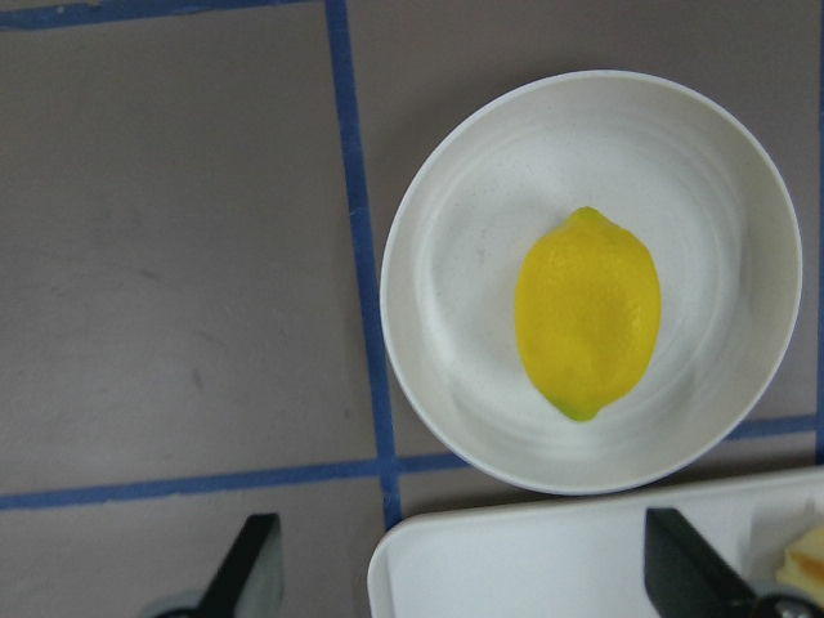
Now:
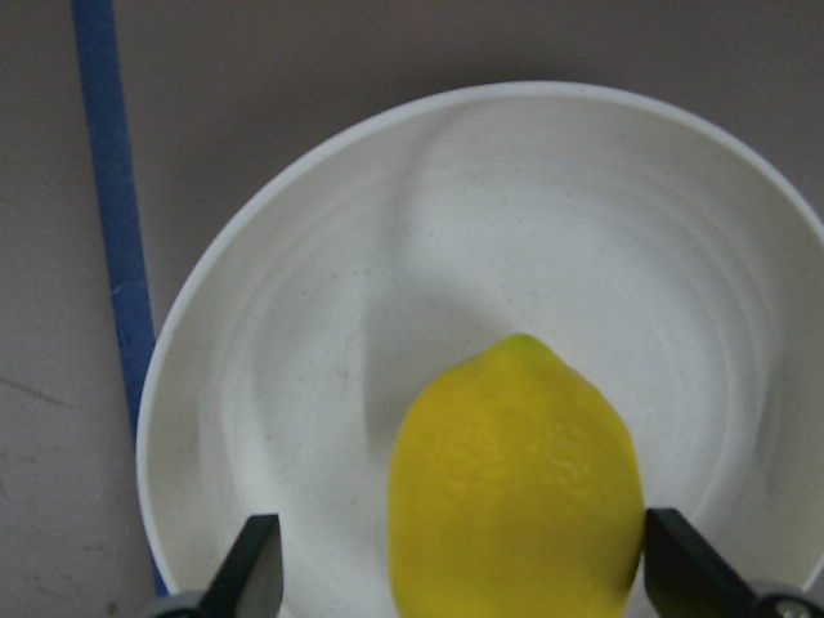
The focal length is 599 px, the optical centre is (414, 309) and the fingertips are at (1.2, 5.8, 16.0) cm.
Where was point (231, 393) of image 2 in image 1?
[419, 266]
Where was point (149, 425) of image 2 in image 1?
[387, 280]
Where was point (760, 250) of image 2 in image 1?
[722, 156]
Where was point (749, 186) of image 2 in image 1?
[708, 118]
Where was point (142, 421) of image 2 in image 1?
[383, 278]
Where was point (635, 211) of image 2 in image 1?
[645, 142]
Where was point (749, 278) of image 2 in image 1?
[719, 175]
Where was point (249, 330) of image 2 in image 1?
[428, 228]
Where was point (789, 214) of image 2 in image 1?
[733, 131]
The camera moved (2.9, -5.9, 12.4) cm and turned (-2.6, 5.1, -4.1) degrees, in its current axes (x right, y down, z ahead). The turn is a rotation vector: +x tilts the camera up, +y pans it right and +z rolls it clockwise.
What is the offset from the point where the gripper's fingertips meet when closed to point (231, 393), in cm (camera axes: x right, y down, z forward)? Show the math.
Same point in image 1: (419, 266)
Lens distortion: small
Corrected for the turn = (419, 266) rotated by (2.6, -5.1, 4.1) degrees = (370, 237)
Disparity in y = 237 - 393 = -156 px
Pixels from centre = 237 - 309 = -72 px
Depth = (focal length * move down - pixels from centre * move ahead) / disparity = (599 * (-5.9) - (-72) * 12.4) / (-156) = (-3534.1 - (-892.8)) / (-156) = -2641.3 / (-156) = 16.9 cm
Right of the camera = (x - centre x) * depth / focal length = (231 - 414) * 16.9 / 599 = -5.2 cm
Down from the camera = (y - centre y) * depth / focal length = (393 - 309) * 16.9 / 599 = 2.4 cm
Offset = (right, down, depth) - fingertips = (-5.2, 2.4, 16.9) - (1.2, 5.8, 16.0) = (-6.4, -3.4, 0.9) cm
Between the fingers? no
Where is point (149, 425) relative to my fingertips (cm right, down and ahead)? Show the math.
Same point in image 1: (387, 280)
Lens distortion: small
Corrected for the turn = (387, 280) rotated by (2.6, -5.1, 4.1) degrees = (336, 249)
Disparity in x = 336 - 149 = 187 px
Pixels from centre = 336 - 414 = -78 px
Depth = (focal length * move right - pixels from centre * move ahead) / disparity = (599 * 2.9 - (-78) * 12.4) / 187 = (1737.1 - (-967.2)) / 187 = 2704.3 / 187 = 14.5 cm
Right of the camera = (x - centre x) * depth / focal length = (149 - 414) * 14.5 / 599 = -6.4 cm
Down from the camera = (y - centre y) * depth / focal length = (425 - 309) * 14.5 / 599 = 2.8 cm
Offset = (right, down, depth) - fingertips = (-6.4, 2.8, 14.5) - (1.2, 5.8, 16.0) = (-7.6, -3.0, -1.5) cm
Between the fingers? no
